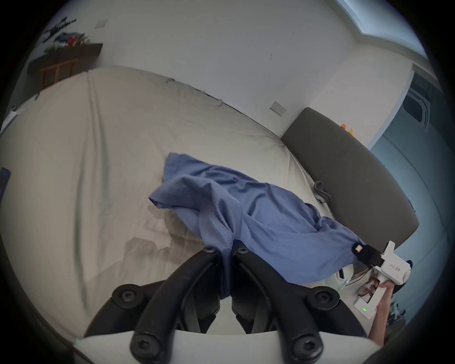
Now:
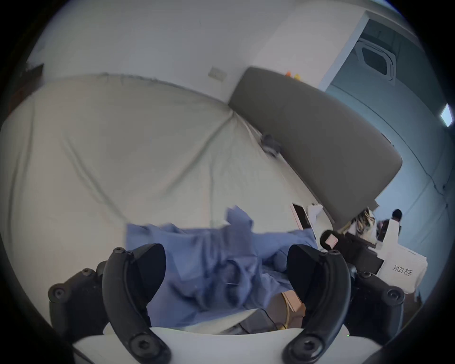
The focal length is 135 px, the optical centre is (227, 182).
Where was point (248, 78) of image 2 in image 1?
[303, 118]
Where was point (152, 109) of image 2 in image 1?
[235, 142]
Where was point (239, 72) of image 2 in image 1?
[297, 110]
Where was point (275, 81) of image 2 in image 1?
[331, 130]
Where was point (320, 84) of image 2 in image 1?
[370, 142]
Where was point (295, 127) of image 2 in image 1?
[342, 180]
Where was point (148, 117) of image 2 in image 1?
[236, 153]
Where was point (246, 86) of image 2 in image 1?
[301, 126]
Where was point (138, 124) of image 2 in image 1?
[232, 161]
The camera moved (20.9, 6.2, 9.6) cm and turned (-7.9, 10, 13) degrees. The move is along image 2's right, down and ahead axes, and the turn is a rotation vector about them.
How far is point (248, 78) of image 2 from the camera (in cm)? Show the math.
In image 1: (303, 118)
Lens distortion: too large to triangulate
Depth by eye ≈ 105.4 cm
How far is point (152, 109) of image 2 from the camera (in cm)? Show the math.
In image 1: (235, 142)
Lens distortion: too large to triangulate
Depth by eye ≈ 47.3 cm
